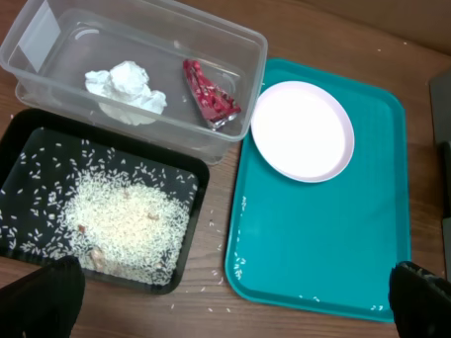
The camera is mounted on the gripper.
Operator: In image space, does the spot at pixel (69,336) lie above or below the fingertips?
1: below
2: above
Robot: 1
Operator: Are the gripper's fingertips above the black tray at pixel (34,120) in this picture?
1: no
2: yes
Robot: 1
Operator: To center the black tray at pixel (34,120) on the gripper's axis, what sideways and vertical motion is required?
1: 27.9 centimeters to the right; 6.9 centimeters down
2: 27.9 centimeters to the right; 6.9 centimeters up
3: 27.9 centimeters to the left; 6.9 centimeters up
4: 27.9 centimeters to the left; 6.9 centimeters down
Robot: 4
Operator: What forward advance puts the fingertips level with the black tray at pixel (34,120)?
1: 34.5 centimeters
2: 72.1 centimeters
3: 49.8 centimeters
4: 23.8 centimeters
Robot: 1
